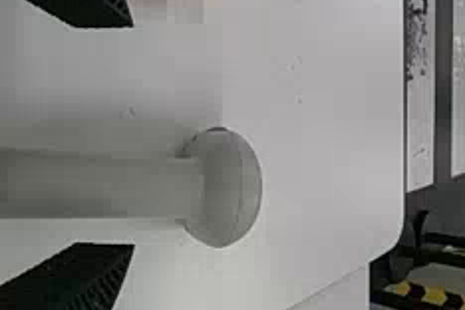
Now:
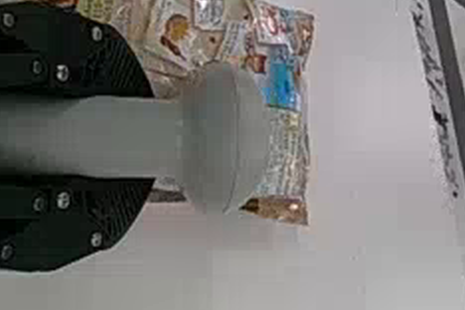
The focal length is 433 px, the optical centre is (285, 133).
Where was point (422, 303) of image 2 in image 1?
[348, 129]
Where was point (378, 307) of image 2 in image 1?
[297, 120]
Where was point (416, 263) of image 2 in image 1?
[349, 88]
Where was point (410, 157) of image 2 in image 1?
out of view
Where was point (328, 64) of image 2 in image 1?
out of view
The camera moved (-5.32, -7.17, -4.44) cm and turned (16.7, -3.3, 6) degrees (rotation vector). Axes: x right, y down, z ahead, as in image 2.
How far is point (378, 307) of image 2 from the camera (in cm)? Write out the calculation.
Match in image 1: (297, 120)
Lens distortion: small
Corrected for the turn = (297, 120) rotated by (-16.7, 3.3, -6) degrees = (328, 246)
Disparity in y = 246 - 307 = -61 px
Pixels from centre = 246 - 133 = 113 px
Depth = (focal length × move down - pixels from centre × move ahead) / disparity = (433 × (-7.17) - 113 × (-4.44)) / (-61) = (-3104.61 - (-501.72)) / (-61) = -2602.89 / (-61) = 42.7 cm
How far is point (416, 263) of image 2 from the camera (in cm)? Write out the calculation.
Match in image 1: (349, 88)
Lens distortion: small
Corrected for the turn = (349, 88) rotated by (-16.7, 3.3, -6) degrees = (377, 207)
Disparity in y = 207 - 263 = -56 px
Pixels from centre = 207 - 133 = 74 px
Depth = (focal length × move down - pixels from centre × move ahead) / disparity = (433 × (-7.17) - 74 × (-4.44)) / (-56) = (-3104.61 - (-328.56)) / (-56) = -2776.05 / (-56) = 49.6 cm
